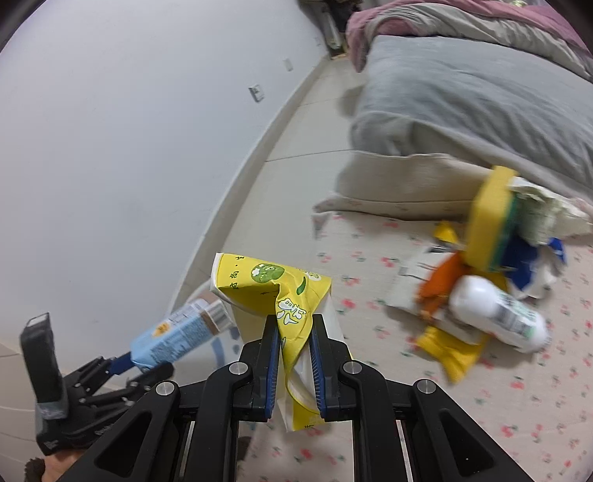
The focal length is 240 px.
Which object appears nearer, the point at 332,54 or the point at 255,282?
the point at 255,282

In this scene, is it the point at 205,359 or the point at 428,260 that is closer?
the point at 428,260

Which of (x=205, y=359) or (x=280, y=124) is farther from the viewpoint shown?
(x=280, y=124)

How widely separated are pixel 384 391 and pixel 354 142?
25.3cm

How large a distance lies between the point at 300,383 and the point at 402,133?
0.219 metres

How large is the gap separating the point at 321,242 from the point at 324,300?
0.164 metres

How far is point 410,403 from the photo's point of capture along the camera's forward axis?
2.25 inches

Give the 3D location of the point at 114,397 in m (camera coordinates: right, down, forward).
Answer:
(-0.154, 0.127, 0.126)

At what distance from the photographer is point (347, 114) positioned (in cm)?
108.5

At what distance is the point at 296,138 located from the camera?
43.50 inches

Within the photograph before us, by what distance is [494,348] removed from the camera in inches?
5.83

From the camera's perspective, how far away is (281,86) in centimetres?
118.9

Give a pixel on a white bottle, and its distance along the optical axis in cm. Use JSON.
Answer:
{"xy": [497, 310], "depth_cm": 12.6}

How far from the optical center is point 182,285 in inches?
27.13

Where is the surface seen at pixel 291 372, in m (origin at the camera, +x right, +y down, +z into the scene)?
(-0.002, 0.063, 0.104)

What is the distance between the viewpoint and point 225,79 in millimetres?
814

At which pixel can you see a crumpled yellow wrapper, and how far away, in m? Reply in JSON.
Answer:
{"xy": [282, 299], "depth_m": 0.110}

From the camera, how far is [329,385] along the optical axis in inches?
2.56

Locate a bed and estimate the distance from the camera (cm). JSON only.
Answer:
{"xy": [470, 95], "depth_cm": 16.9}

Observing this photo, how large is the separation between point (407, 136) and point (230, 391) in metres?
0.235
